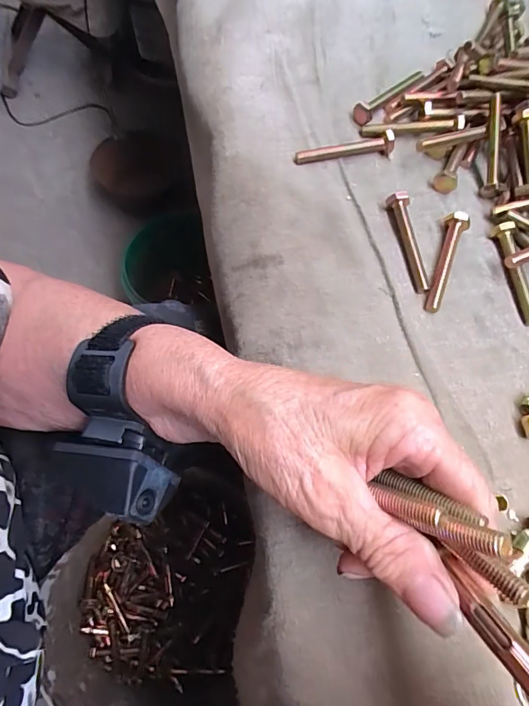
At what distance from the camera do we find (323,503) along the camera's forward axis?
138 mm

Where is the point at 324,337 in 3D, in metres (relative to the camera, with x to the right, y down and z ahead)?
(0.033, -0.009, 0.232)

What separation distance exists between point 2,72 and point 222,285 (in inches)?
43.33

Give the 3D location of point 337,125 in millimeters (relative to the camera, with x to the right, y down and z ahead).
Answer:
(51, -157, 292)

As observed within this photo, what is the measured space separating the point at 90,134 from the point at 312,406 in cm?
100.9

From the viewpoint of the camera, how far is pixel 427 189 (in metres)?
0.28

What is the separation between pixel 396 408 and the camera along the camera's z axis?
0.14 metres

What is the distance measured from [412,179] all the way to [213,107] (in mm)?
145

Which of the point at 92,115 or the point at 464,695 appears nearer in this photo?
the point at 464,695

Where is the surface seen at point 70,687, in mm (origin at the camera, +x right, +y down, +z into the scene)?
(-193, 332, 420)

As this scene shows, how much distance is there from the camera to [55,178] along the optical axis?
89.7 centimetres

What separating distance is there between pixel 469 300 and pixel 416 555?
0.16m

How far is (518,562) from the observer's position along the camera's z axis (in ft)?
0.62

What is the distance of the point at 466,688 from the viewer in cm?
17.2

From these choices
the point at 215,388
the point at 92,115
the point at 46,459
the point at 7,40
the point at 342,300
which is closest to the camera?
the point at 215,388

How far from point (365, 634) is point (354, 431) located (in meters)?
0.10

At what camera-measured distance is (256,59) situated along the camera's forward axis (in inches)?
12.28

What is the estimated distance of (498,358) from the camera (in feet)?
0.77

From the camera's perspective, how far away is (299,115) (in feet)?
0.97

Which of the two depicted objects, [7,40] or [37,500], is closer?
[37,500]

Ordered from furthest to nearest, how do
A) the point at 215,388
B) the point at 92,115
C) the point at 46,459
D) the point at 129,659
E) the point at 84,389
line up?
the point at 92,115, the point at 129,659, the point at 46,459, the point at 84,389, the point at 215,388

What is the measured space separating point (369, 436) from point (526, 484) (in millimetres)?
122
